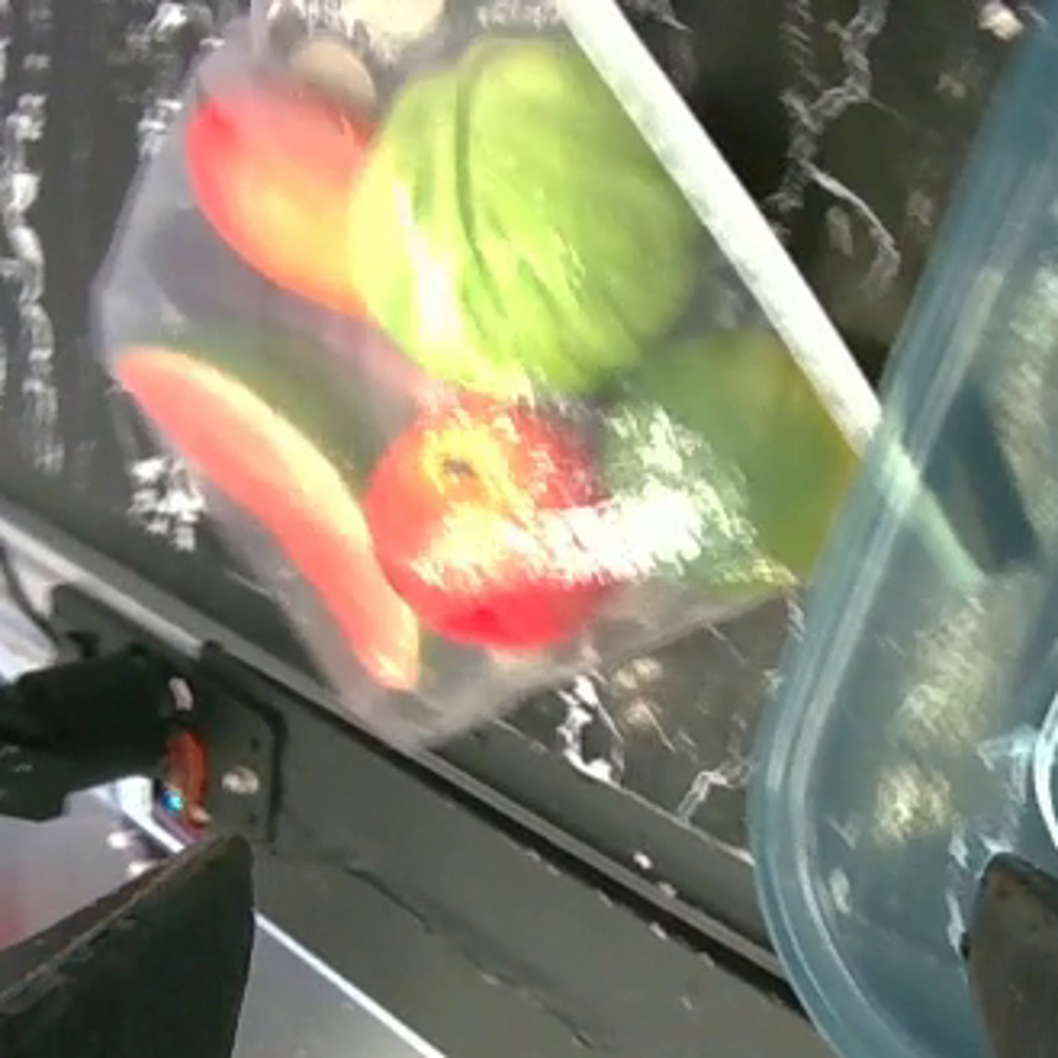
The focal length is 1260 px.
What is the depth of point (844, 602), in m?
0.294
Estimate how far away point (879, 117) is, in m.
0.340
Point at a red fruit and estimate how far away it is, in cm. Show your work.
Position in the image: (271, 155)
Opposite edges: (274, 281), (281, 82)
Size in the image = √((281 − 274)² + (281 − 82)²) = 199 px
True size ≈ 5.6 cm
Distance = focal length × true size / size in the image = 1260 × 5.6 / 199 = 35.5 cm
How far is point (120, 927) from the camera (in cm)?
11.2
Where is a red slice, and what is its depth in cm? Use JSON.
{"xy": [246, 429], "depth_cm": 39.7}
